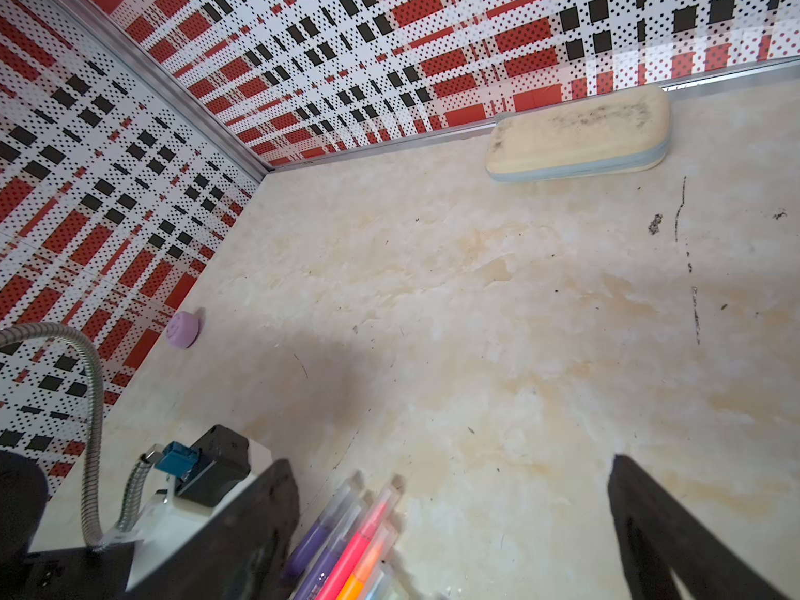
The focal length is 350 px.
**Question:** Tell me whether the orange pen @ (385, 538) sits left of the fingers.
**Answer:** Yes

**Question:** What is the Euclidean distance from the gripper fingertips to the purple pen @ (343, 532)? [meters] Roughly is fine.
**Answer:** 0.25 meters

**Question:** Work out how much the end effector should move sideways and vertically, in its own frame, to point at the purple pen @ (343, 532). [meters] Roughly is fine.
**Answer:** Left 0.09 meters, down 0.21 meters

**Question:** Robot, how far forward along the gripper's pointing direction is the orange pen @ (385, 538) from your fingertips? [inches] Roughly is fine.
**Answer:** 4 inches

